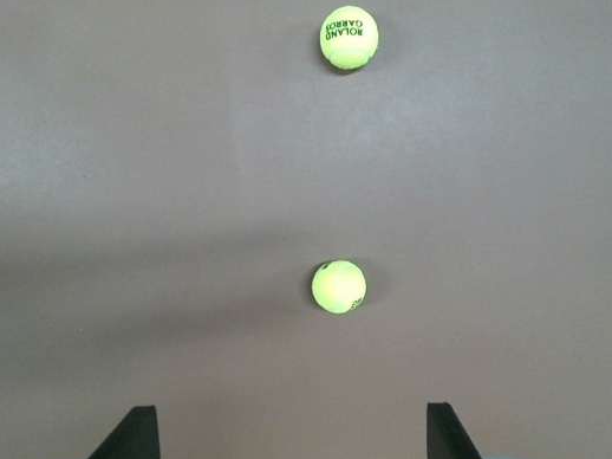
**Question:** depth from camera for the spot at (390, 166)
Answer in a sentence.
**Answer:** The spot at (390, 166) is at a depth of 59.3 cm.

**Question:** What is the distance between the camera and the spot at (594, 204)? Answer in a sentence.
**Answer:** The range from the camera to the spot at (594, 204) is 59.4 cm.

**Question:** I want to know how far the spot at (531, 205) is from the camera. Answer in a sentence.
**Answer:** The spot at (531, 205) lies at roughly 59.7 cm from the camera.

